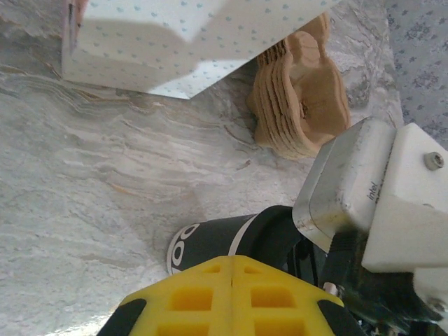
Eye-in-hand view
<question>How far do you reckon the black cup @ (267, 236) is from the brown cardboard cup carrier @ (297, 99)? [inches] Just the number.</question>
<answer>5.8</answer>
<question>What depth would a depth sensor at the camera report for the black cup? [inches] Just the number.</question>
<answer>6.4</answer>
